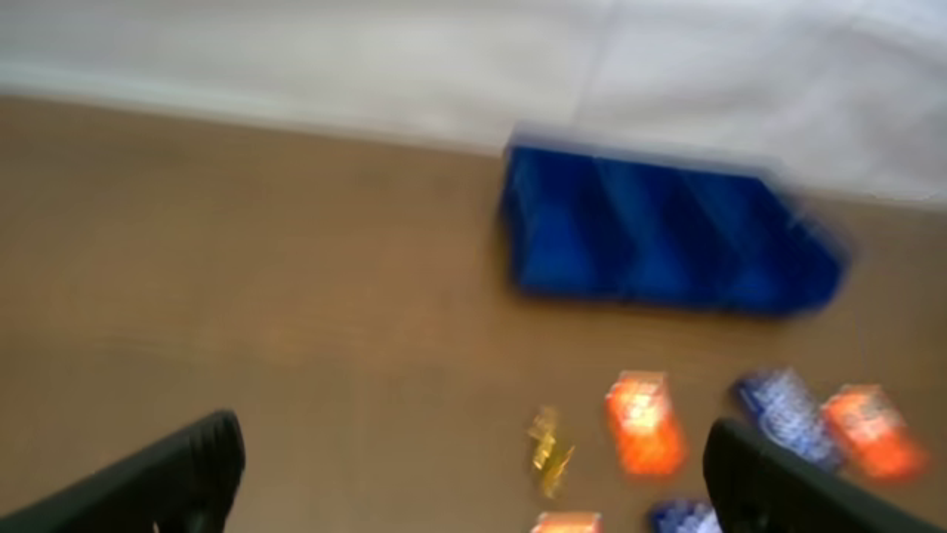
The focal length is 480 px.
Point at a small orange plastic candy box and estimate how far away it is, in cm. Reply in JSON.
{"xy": [642, 421], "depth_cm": 35.5}
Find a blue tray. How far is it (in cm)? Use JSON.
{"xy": [610, 236], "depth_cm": 43.7}
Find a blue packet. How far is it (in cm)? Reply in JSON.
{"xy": [771, 391], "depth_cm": 37.0}
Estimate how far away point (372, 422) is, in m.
0.319
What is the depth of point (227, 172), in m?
0.495
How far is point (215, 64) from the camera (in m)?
0.540
